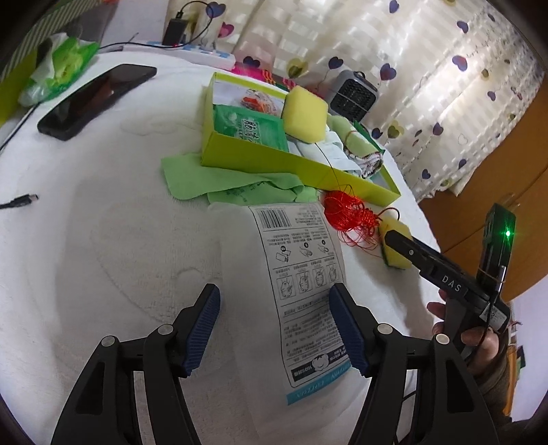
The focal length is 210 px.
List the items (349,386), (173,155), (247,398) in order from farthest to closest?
(173,155)
(349,386)
(247,398)

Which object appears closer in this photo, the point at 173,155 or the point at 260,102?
the point at 173,155

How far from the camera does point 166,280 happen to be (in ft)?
0.36

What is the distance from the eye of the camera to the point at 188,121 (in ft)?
0.60

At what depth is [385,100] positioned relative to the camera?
51.1 centimetres

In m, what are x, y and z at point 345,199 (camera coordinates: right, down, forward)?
(0.081, -0.038, 0.228)

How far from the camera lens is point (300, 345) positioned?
10.3 centimetres

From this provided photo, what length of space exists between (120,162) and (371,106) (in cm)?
52.8

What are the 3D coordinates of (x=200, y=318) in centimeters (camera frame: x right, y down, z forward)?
(-3.2, 3.8, 8.4)

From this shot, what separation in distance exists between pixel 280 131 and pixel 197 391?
229 mm

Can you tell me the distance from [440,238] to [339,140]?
999 millimetres

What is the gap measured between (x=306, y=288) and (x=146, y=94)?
260 millimetres

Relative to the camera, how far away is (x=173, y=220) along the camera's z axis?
13.0 centimetres

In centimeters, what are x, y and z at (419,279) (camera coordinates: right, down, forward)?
(21.6, 7.1, 25.4)

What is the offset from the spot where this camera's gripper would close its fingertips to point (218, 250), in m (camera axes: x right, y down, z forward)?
(-0.036, -0.023, 0.006)

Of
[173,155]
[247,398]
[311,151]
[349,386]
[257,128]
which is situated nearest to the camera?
[247,398]

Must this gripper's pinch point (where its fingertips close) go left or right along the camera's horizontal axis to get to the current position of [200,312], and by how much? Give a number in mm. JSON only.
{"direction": "left", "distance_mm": 32}

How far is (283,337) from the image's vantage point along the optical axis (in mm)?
101

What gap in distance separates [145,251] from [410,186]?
3.568 ft

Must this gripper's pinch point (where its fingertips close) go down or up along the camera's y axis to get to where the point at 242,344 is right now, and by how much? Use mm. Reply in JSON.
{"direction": "down", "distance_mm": 27}

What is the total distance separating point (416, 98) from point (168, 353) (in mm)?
854

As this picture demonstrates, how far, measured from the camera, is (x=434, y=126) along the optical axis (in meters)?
0.65

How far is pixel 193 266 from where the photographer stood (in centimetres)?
12.3

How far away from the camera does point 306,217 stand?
12.8cm

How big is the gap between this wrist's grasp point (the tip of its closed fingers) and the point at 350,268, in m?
0.10

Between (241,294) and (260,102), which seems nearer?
(241,294)

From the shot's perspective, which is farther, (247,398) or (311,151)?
(311,151)
